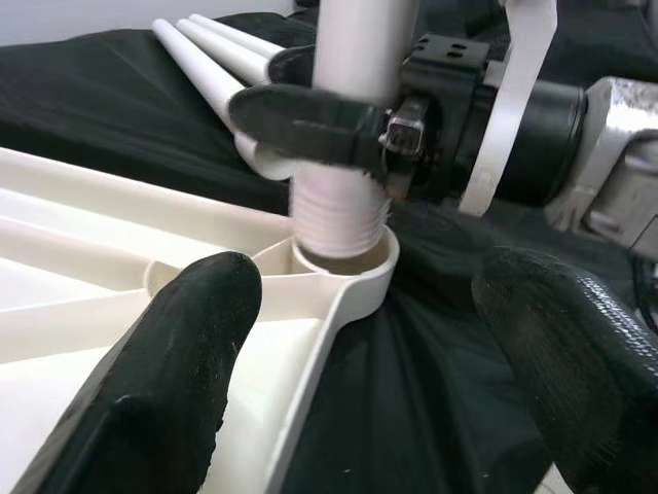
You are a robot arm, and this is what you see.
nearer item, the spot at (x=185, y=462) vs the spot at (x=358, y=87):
spot at (x=185, y=462)
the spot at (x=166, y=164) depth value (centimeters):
32.7
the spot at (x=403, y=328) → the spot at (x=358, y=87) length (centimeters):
11.7
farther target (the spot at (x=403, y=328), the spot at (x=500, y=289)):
spot at (x=403, y=328)
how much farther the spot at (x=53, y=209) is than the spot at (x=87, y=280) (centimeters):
3.4
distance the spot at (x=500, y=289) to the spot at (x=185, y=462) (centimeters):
6.7
